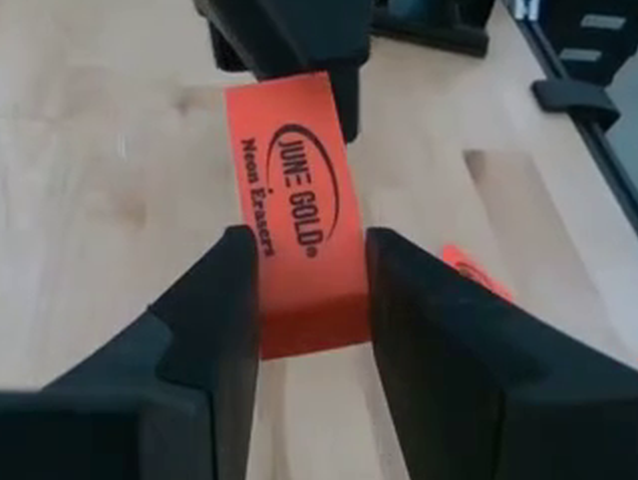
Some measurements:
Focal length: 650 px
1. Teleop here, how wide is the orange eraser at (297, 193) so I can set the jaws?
Probably around 1.9 centimeters.
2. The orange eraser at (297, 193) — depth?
Around 11.1 centimeters.
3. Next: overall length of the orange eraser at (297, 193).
My estimate is 4.8 centimeters.
